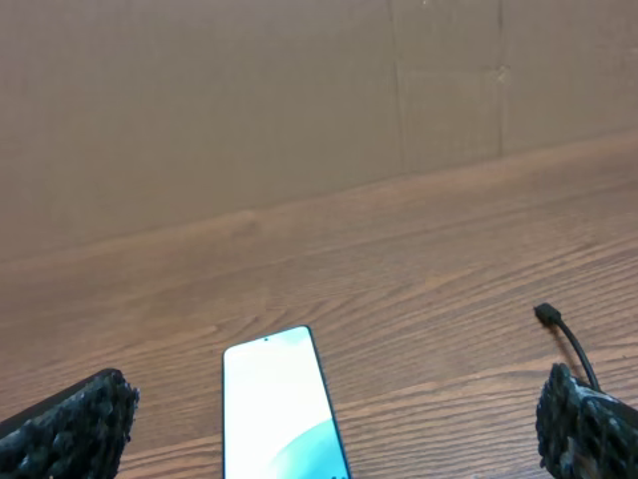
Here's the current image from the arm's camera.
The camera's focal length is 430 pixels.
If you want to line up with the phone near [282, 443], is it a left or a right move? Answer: left
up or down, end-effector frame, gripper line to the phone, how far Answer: down 16.4 centimeters
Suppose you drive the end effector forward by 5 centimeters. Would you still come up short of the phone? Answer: yes
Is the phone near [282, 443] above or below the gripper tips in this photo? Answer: below
